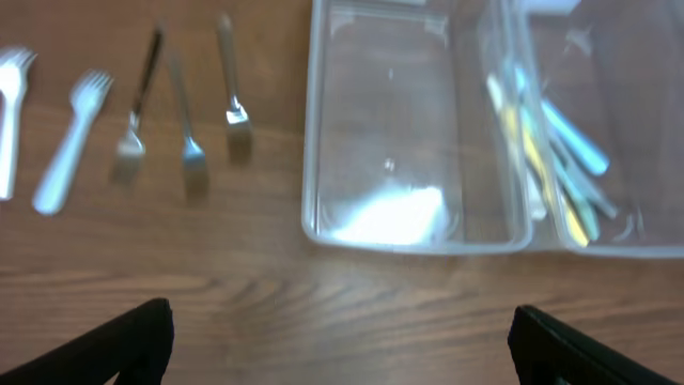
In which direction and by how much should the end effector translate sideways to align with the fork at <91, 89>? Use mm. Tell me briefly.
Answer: Just about 268 mm left.
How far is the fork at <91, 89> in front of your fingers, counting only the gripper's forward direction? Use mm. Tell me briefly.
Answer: Estimated 305 mm.
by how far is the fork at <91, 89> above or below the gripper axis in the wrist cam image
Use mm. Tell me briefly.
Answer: Nudge it 11 mm up.
